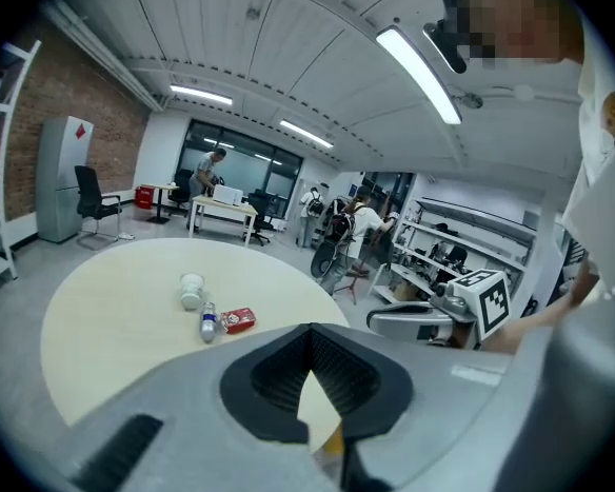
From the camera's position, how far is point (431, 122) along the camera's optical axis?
64.02 inches

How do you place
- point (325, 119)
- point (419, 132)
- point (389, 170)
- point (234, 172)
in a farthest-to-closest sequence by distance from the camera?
point (234, 172) → point (389, 170) → point (325, 119) → point (419, 132)

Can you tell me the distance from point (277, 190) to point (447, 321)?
5451 mm

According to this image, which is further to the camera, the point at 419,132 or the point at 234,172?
the point at 234,172

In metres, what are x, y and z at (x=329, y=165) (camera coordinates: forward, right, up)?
(5.229, 0.755, 2.807)

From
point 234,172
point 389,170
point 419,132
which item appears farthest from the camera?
point 234,172

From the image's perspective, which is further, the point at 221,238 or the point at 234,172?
the point at 234,172

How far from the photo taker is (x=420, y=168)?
8.956 feet

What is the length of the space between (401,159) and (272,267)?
3913 millimetres

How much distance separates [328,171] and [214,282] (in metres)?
5.587

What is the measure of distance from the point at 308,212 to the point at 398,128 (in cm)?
256.6

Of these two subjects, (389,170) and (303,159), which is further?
(303,159)

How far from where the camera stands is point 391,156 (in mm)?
3280

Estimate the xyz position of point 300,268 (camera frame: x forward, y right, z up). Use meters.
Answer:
(2.920, -0.125, -0.410)

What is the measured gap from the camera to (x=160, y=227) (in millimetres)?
2395

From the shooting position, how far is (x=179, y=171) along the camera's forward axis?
3.315 meters

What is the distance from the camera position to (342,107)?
86.65 inches

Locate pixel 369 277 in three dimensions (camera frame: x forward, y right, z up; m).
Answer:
(3.627, 1.470, -0.753)

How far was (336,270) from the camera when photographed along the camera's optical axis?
1.874 meters

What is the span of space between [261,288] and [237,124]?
5212 mm

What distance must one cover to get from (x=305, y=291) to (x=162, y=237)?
2.742 metres

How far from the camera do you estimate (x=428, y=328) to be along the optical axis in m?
0.148

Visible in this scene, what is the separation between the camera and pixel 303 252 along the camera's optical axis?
12.871ft
